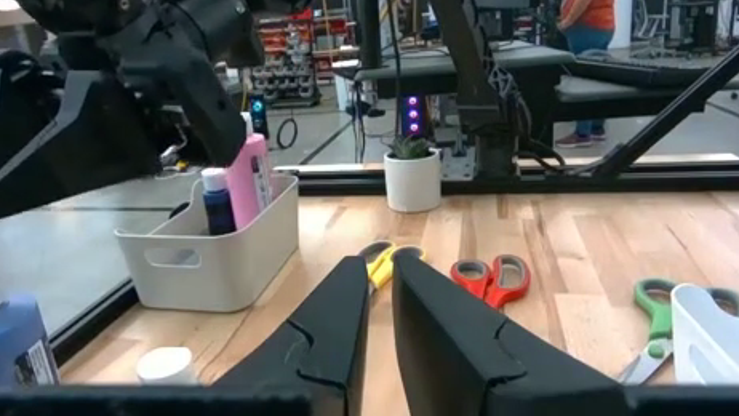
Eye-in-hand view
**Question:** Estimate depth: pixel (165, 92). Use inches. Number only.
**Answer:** 9.0

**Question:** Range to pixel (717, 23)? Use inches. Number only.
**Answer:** 183.2

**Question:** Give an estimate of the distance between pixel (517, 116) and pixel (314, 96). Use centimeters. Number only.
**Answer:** 481.7

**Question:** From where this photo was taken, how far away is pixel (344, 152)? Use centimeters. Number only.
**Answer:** 412.4

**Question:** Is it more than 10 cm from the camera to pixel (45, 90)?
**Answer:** yes

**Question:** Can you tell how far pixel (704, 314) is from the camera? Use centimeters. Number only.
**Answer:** 32.2

